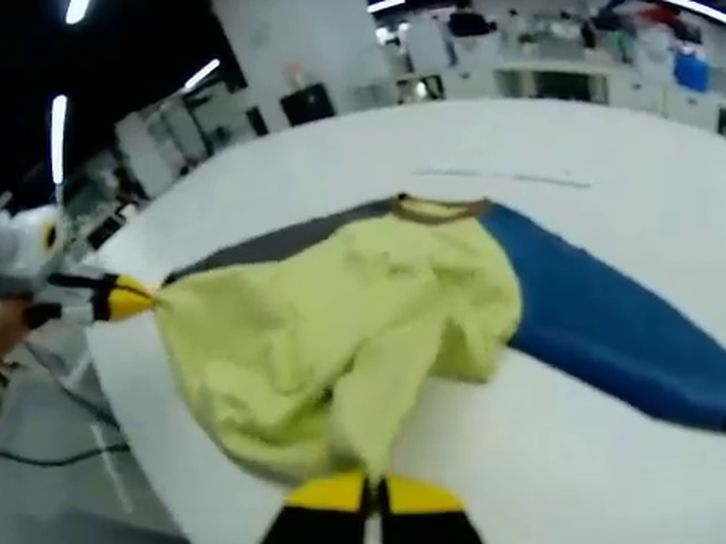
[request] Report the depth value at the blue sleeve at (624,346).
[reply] around 0.19 metres
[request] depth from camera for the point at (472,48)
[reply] around 1.89 metres
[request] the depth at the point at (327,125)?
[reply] around 1.21 metres
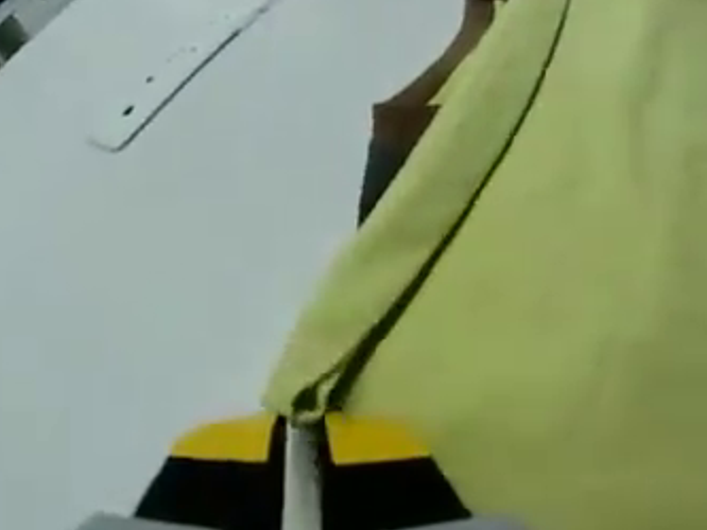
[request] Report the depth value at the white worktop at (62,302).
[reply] around 0.19 metres
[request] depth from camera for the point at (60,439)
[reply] around 0.15 metres
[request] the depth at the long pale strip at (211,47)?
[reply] around 0.29 metres
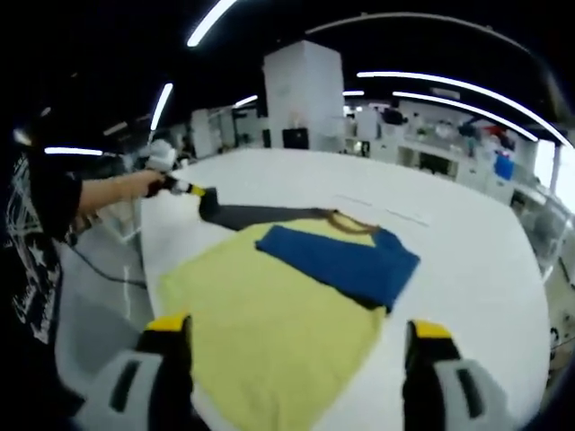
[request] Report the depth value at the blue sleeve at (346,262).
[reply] around 0.32 metres
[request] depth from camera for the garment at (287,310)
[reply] around 0.25 metres
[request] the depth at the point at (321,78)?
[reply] around 2.28 metres
